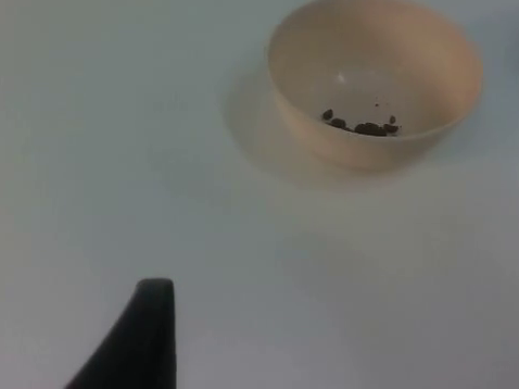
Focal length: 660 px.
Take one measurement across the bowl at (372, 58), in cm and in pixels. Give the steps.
Actual size ≈ 14.1 cm
Opposite edges: (271, 82), (481, 82)
Size in pixels = 481 − 271 = 210 px
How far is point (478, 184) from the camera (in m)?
0.479
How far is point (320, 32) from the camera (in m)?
0.520
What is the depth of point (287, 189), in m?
0.481
